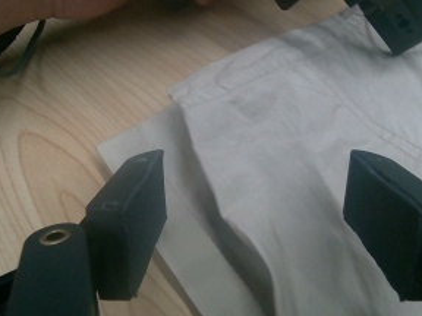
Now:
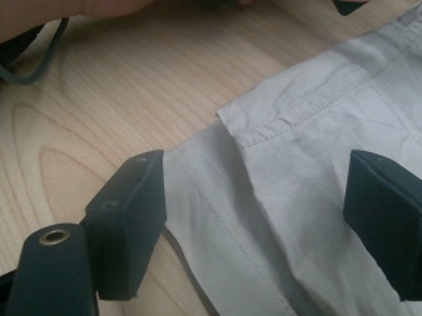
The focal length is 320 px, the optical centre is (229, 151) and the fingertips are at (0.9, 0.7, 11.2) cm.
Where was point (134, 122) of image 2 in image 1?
[101, 108]
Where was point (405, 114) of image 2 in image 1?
[338, 88]
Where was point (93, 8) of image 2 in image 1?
[63, 11]
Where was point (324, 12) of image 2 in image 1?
[277, 10]
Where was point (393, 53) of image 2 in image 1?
[331, 41]
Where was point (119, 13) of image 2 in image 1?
[89, 16]
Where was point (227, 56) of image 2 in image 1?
[187, 50]
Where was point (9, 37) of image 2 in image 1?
out of view
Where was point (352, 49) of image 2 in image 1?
[292, 36]
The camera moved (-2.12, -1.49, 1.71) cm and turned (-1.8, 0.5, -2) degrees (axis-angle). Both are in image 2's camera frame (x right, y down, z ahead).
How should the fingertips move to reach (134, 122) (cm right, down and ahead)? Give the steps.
Same point in image 1: (101, 108)
Lens distortion: small
Corrected for the turn = (101, 108) rotated by (1.8, -0.5, 2) degrees = (99, 93)
Shift in x = 99 − 134 = -35 px
Pixels from centre = 99 − 229 = -130 px
Depth = (focal length × move right − pixels from centre × move ahead) ÷ shift = (320 × (-2.12) − (-130) × 1.71) ÷ (-35) = (-678.4 − (-222.3)) ÷ (-35) = -456.1 ÷ (-35) = 13.0 cm
Right of the camera = (x − centre x) × depth ÷ focal length = (134 − 229) × 13.0 ÷ 320 = -3.9 cm
Down from the camera = (y − centre y) × depth ÷ focal length = (122 − 151) × 13.0 ÷ 320 = -1.2 cm
Offset = (right, down, depth) − fingertips = (-3.9, -1.2, 13.0) − (0.9, 0.7, 11.2) = (-4.8, -1.9, 1.8) cm
Would closing now pinch that exact spot? no
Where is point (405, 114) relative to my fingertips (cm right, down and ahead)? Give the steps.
Same point in image 1: (338, 88)
Lens distortion: small
Corrected for the turn = (338, 88) rotated by (1.8, -0.5, 2) degrees = (338, 82)
Shift in x = 338 − 405 = -67 px
Pixels from centre = 338 − 229 = 109 px
Depth = (focal length × move right − pixels from centre × move ahead) ÷ shift = (320 × (-2.12) − 109 × 1.71) ÷ (-67) = (-678.4 − 186.39) ÷ (-67) = -864.79 ÷ (-67) = 12.9 cm
Right of the camera = (x − centre x) × depth ÷ focal length = (405 − 229) × 12.9 ÷ 320 = 7.1 cm
Down from the camera = (y − centre y) × depth ÷ focal length = (114 − 151) × 12.9 ÷ 320 = -1.5 cm
Offset = (right, down, depth) − fingertips = (7.1, -1.5, 12.9) − (0.9, 0.7, 11.2) = (6.2, -2.2, 1.7) cm
Would closing now pinch that exact spot? no
